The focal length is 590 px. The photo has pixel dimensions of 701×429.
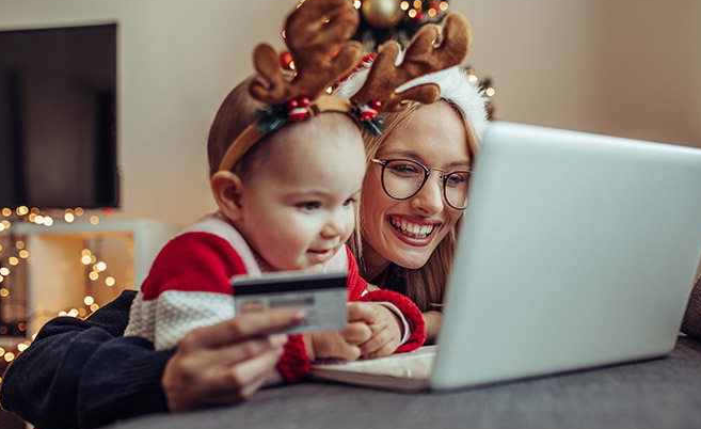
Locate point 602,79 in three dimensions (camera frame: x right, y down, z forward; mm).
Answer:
(1143, -613, 2672)

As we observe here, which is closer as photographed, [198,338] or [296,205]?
[198,338]

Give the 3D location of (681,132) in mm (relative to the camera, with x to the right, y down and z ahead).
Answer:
(1387, -342, 2467)

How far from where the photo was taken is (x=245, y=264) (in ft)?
2.46

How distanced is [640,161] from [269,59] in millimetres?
413

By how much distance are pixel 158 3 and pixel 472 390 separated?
2.96 meters

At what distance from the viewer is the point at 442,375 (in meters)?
0.56

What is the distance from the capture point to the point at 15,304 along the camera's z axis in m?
2.45

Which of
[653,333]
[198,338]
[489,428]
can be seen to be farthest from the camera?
[653,333]

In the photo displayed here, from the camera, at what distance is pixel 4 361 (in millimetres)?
2364

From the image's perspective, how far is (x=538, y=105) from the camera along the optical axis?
2.72 m

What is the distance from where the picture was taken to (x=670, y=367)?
0.72 m

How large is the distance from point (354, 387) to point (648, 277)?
1.18ft

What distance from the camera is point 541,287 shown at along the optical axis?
1.90ft

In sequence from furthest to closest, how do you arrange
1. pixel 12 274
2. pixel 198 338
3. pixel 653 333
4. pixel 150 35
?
pixel 150 35 → pixel 12 274 → pixel 653 333 → pixel 198 338

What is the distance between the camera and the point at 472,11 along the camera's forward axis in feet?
9.19

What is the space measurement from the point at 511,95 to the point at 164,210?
1794 mm

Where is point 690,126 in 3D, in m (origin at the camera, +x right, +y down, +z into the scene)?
(1.41, -0.36, 2.44)

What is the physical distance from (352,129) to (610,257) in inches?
14.2

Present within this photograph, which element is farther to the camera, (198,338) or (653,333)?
(653,333)

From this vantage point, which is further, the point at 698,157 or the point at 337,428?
the point at 698,157

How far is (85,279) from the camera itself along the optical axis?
2618 mm

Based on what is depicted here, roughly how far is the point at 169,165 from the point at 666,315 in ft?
8.69
